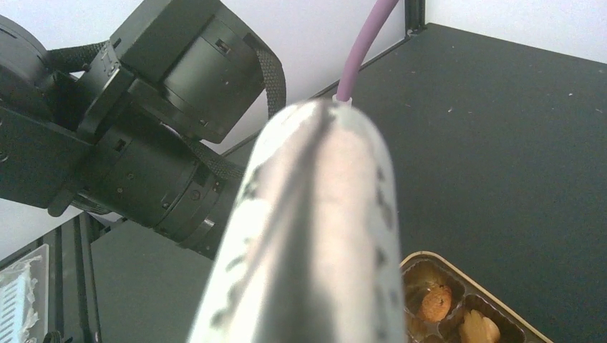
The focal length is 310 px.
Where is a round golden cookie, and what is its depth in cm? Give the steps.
Pixel: (435, 307)
Edges: (431, 321), (442, 284)
Apparent size = √((442 - 431)² + (321 - 284)²) = 39 px
Actual size ≈ 3.0 cm
Distance = focal length · actual size / apparent size = 310 · 3.0 / 39 = 23.8 cm
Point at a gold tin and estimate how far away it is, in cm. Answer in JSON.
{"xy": [426, 269], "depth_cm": 25.2}
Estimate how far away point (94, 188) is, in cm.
14.8
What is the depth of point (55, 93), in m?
0.141
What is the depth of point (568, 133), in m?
0.356
